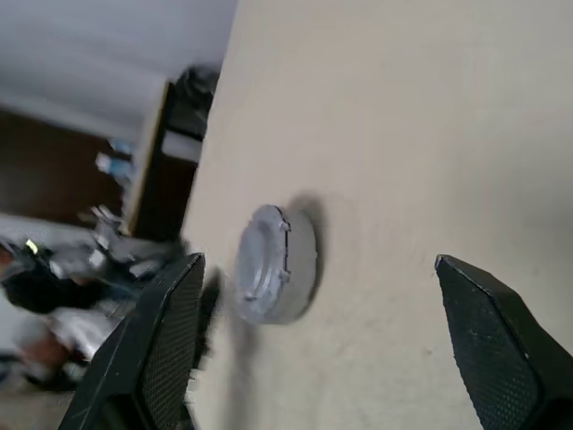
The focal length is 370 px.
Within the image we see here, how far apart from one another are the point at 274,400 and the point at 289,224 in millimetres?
128

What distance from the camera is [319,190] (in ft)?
0.885

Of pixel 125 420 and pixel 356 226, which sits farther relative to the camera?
pixel 356 226

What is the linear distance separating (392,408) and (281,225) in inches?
5.16

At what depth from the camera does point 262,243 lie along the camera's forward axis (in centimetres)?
27.0

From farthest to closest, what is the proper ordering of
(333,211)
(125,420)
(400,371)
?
(333,211) → (400,371) → (125,420)

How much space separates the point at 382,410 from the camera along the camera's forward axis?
179 mm

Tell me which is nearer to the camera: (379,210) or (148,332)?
(148,332)

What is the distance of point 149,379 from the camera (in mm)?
64

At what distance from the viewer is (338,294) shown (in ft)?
0.748

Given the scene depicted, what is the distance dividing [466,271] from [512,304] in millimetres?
14

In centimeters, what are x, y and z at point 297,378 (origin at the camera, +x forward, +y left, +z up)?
(24.5, -0.7, -10.9)

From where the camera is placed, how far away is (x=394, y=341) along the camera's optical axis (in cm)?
18.2

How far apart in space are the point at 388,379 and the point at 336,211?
107 mm

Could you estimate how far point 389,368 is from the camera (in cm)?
18.1

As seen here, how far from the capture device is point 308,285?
25.4 cm

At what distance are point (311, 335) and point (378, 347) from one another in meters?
0.061

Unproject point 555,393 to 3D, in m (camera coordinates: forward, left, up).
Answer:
(0.060, -0.044, -0.029)

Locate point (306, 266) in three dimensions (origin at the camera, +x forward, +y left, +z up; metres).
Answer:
(0.253, -0.013, -0.035)

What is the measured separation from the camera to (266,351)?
0.948 feet

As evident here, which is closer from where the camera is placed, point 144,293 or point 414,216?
point 144,293

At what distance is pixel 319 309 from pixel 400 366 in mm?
74

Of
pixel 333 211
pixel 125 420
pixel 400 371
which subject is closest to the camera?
pixel 125 420
